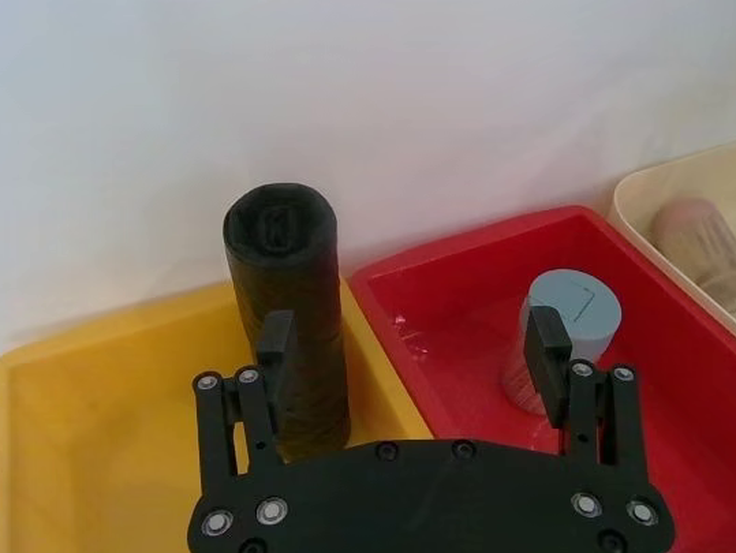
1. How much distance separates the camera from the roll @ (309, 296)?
Around 19.9cm.
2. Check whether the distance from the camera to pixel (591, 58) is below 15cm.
No
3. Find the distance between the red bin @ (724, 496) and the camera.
I'd estimate 29.4cm.
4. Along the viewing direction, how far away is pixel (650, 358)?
Looks like 33.7cm.
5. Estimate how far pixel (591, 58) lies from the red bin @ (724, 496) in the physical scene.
Estimated: 26.4cm.
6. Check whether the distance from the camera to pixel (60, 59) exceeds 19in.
No
